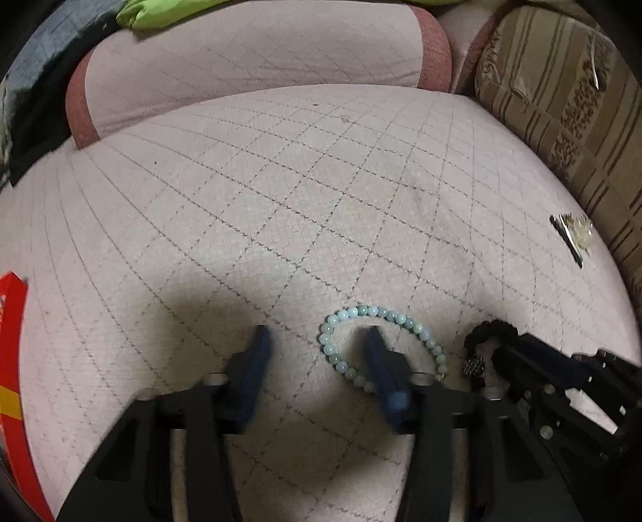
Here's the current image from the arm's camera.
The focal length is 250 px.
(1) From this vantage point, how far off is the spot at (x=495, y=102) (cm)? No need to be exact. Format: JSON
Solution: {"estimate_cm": 31}
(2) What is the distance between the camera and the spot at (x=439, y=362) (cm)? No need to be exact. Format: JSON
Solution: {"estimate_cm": 12}
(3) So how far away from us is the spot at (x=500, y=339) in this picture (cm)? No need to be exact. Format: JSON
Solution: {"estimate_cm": 12}
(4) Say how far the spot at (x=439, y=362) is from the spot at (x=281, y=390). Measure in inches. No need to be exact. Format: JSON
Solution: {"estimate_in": 3}
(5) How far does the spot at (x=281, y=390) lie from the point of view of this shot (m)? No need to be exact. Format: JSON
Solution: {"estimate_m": 0.11}
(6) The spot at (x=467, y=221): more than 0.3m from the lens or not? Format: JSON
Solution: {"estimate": false}
